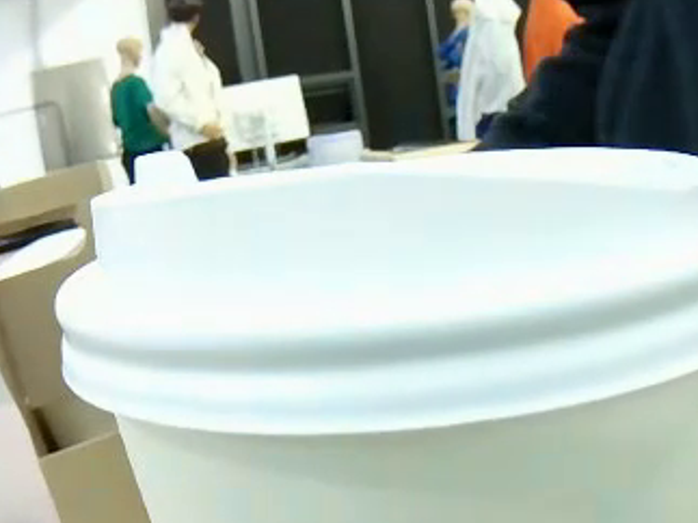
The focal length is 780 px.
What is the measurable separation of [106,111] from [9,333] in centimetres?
594.8

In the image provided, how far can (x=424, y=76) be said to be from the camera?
6.776 metres

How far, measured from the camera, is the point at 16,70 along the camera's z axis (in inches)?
224.63

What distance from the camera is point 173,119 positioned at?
403.3 centimetres

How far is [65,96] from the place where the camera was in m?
5.865

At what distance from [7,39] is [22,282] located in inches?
237.58

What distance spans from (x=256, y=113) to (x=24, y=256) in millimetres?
4630

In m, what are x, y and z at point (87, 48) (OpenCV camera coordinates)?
(-2.085, -1.723, 5.920)

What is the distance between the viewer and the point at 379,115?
6.674 metres

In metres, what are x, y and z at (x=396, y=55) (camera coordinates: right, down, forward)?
(0.385, -1.792, 6.672)

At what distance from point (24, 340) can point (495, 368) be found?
0.438 metres

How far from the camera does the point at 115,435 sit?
0.391 metres

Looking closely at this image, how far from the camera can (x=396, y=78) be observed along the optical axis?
6.695 metres

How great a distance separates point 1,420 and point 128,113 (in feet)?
12.791

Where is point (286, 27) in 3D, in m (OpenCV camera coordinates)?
(-0.538, -1.947, 6.347)

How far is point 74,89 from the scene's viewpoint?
231.72 inches

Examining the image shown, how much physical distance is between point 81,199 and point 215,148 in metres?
3.793

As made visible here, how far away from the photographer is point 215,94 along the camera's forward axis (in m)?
4.174
